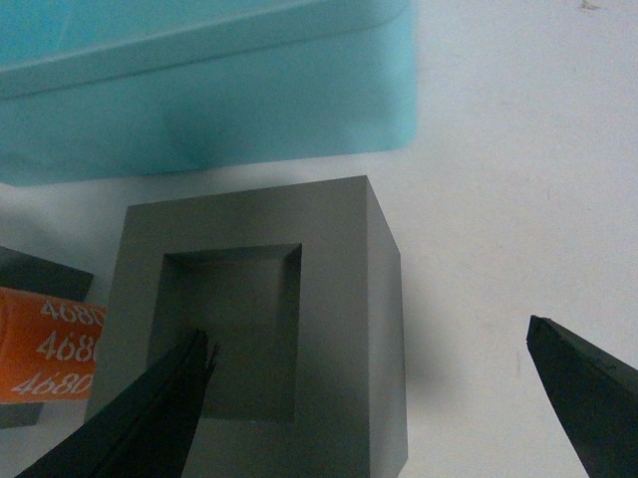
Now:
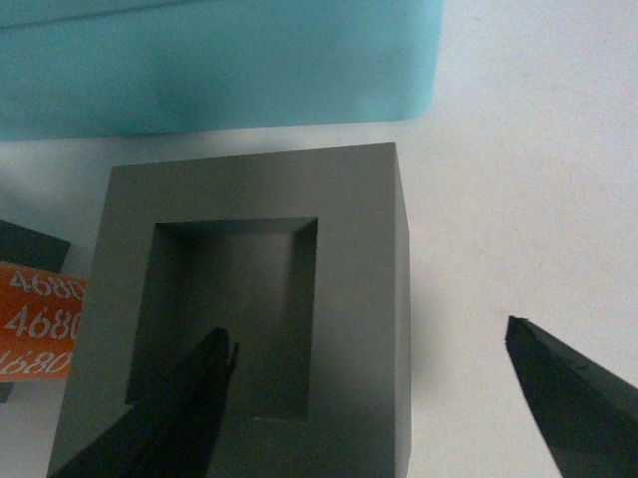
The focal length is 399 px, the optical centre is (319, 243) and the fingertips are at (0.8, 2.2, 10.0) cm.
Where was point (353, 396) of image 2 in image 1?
[334, 399]
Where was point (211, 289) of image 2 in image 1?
[213, 311]
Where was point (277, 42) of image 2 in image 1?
[272, 91]
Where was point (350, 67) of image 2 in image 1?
[337, 108]
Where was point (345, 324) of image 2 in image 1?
[325, 337]
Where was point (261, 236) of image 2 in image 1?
[256, 262]
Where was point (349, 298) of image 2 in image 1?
[328, 314]
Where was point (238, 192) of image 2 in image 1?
[234, 225]
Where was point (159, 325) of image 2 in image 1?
[167, 344]
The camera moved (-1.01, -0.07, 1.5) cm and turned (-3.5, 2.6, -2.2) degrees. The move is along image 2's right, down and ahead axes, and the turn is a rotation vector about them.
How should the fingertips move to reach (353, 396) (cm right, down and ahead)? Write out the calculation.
Match in image 1: (334, 399)
Lens distortion: small
Corrected for the turn = (334, 399) rotated by (3.5, -2.6, 2.2) degrees = (310, 372)
Parallax in x = 310 − 353 = -43 px
Pixels from centre = 310 − 319 = -9 px
Depth = (focal length × move right − pixels from centre × move ahead) / parallax = (399 × (-1.01) − (-9) × 1.5) / (-43) = (-402.99 − (-13.5)) / (-43) = -389.49 / (-43) = 9.1 cm
Right of the camera = (x − centre x) × depth / focal length = (353 − 319) × 9.1 / 399 = 0.8 cm
Down from the camera = (y − centre y) × depth / focal length = (396 − 243) × 9.1 / 399 = 3.5 cm
From the fingertips = (right, down, depth) − fingertips = (0.8, 3.5, 9.1) − (0.8, 2.2, 10.0) = (0.0, 1.3, -0.9) cm
Between the fingers? yes
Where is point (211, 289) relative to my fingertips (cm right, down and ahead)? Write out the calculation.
Match in image 1: (213, 311)
Lens distortion: small
Corrected for the turn = (213, 311) rotated by (3.5, -2.6, 2.2) degrees = (192, 282)
Parallax in x = 192 − 211 = -19 px
Pixels from centre = 192 − 319 = -127 px
Depth = (focal length × move right − pixels from centre × move ahead) / parallax = (399 × (-1.01) − (-127) × 1.5) / (-19) = (-402.99 − (-190.5)) / (-19) = -212.49 / (-19) = 11.2 cm
Right of the camera = (x − centre x) × depth / focal length = (211 − 319) × 11.2 / 399 = -3.0 cm
Down from the camera = (y − centre y) × depth / focal length = (289 − 243) × 11.2 / 399 = 1.3 cm
From the fingertips = (right, down, depth) − fingertips = (-3.0, 1.3, 11.2) − (0.8, 2.2, 10.0) = (-3.8, -0.9, 1.2) cm
Between the fingers? maybe
